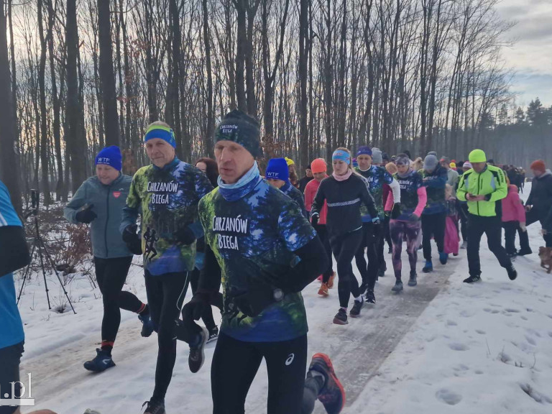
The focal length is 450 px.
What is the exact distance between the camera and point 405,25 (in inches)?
1188

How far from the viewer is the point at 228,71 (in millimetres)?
26122

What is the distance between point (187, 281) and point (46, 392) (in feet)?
6.22

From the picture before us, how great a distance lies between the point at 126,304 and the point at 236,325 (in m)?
2.76

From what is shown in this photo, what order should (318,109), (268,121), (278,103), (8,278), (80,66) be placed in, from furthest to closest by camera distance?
1. (278,103)
2. (318,109)
3. (80,66)
4. (268,121)
5. (8,278)

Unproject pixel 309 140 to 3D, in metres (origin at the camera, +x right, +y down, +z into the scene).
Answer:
(1.89, -3.80, 25.97)

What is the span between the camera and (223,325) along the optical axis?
277 cm

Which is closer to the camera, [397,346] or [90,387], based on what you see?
[90,387]

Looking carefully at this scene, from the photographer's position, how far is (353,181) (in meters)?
6.68

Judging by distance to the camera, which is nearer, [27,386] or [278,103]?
[27,386]

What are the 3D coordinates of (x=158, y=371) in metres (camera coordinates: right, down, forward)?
(-0.99, 1.38, 3.74)

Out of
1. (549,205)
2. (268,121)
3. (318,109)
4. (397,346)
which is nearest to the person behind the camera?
(397,346)

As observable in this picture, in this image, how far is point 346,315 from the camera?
667 cm

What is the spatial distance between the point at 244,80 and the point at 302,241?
14.1 m

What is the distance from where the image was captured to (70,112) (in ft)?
42.8

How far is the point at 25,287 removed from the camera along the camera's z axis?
849cm

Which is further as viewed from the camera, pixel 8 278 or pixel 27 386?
pixel 27 386

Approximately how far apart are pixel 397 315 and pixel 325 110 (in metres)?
17.8

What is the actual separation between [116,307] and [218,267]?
7.62ft

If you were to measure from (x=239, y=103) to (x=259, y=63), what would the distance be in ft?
46.4

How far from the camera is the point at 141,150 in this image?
39882 millimetres

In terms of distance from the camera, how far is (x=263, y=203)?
265 cm

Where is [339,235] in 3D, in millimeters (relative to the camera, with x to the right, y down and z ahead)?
(929, 417, 6703)
